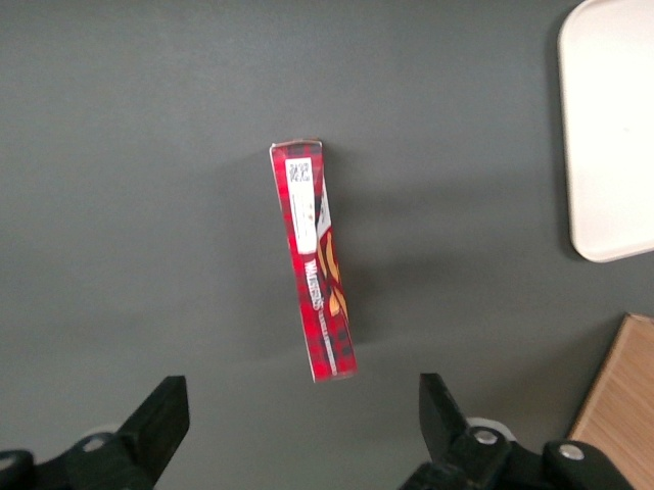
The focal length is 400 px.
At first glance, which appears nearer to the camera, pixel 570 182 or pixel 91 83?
pixel 91 83

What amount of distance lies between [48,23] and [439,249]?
0.431 m

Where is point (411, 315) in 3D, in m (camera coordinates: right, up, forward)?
(0.094, -0.076, 0.459)

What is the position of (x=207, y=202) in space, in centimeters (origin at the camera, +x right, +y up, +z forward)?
(-12.6, 4.9, 40.8)

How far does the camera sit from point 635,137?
406 mm

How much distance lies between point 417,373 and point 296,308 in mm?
170

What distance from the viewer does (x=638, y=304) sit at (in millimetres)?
470

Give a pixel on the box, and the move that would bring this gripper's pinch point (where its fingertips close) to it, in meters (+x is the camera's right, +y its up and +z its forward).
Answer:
(317, 275), offset (0.002, 0.032, 0.166)

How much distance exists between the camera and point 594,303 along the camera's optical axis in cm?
46.6

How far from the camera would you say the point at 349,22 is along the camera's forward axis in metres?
0.364

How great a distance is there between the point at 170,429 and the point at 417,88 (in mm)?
361

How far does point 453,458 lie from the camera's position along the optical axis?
95mm

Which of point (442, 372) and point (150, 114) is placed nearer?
point (150, 114)

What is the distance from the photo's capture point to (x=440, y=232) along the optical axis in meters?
0.430

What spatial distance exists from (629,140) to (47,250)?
24.33 inches

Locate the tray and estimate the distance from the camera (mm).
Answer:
(613,134), 404 mm

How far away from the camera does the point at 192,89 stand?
0.375m

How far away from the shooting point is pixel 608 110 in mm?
397

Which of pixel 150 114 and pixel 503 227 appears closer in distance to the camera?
pixel 150 114
